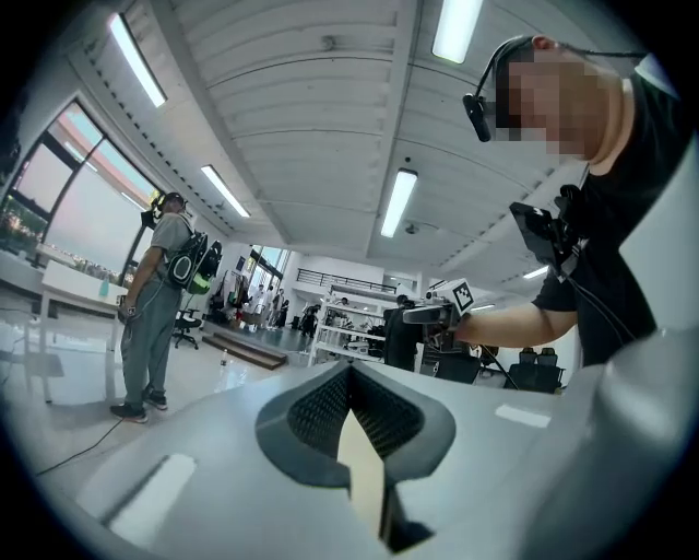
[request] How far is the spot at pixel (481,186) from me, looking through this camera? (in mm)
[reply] 1522mm
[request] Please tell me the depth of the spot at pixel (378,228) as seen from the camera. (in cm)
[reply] 288.7cm
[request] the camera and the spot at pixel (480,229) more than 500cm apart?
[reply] No
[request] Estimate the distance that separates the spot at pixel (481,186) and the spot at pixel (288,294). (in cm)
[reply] 611.5cm
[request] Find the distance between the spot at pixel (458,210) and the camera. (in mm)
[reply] 2008mm
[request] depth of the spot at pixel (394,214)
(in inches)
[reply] 76.6in
